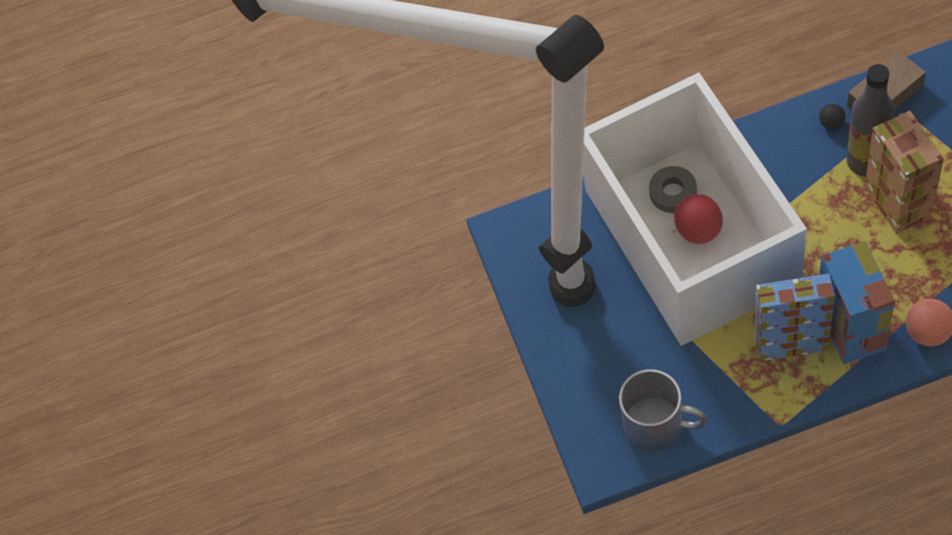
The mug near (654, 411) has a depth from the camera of 2.38 metres.
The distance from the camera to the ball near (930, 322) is 2.32 metres.
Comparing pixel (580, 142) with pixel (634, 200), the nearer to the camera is pixel (580, 142).
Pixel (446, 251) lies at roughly 3.52 metres from the camera.
